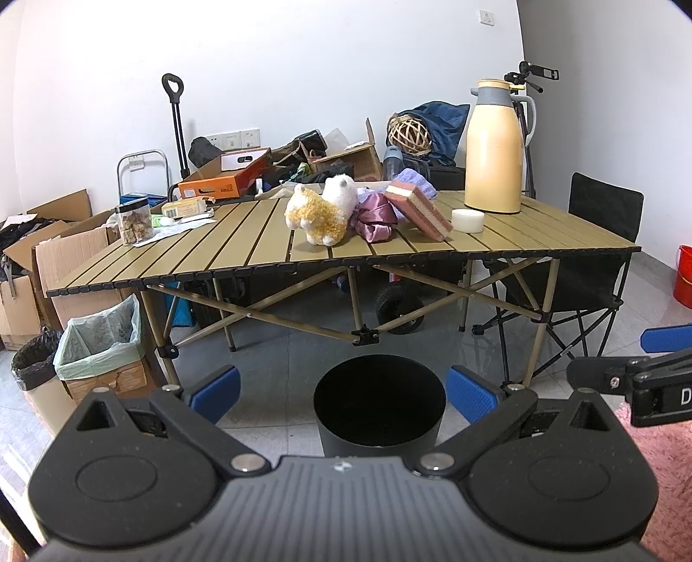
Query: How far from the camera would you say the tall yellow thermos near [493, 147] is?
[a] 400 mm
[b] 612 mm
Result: [b] 612 mm
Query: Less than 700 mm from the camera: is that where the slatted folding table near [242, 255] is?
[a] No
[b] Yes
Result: [b] Yes
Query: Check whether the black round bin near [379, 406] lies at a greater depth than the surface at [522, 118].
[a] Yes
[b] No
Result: [b] No
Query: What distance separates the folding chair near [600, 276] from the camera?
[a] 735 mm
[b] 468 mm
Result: [a] 735 mm
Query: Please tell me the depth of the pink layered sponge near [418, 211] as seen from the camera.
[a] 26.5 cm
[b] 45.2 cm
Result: [b] 45.2 cm
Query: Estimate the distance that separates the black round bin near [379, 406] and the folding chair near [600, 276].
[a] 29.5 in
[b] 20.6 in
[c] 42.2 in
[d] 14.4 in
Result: [a] 29.5 in
